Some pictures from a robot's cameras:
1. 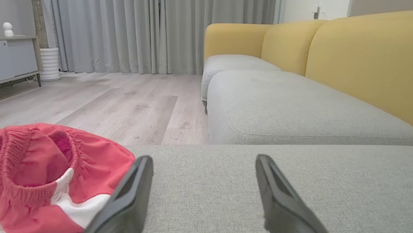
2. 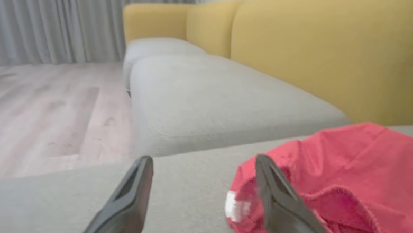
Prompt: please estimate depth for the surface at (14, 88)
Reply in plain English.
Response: It's about 85.0 in away.

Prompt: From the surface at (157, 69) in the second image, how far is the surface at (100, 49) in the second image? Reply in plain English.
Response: ~104.4 in

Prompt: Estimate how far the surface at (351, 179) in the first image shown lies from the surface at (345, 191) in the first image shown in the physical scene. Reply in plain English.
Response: My estimate is 1.4 in.

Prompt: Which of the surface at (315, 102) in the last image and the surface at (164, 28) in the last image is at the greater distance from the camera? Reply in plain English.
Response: The more distant is the surface at (164, 28) in the last image.

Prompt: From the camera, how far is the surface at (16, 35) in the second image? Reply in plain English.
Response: Around 120.8 in.

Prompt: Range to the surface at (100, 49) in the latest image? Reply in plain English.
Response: Looks like 133.4 in.

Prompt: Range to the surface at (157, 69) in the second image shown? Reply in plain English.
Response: The camera is 43.0 in from the surface at (157, 69) in the second image shown.

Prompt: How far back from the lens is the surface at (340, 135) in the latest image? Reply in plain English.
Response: Close to 10.6 in.

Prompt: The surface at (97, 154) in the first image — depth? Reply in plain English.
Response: It's roughly 11.2 in from the lens.

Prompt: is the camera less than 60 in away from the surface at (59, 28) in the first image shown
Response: No.

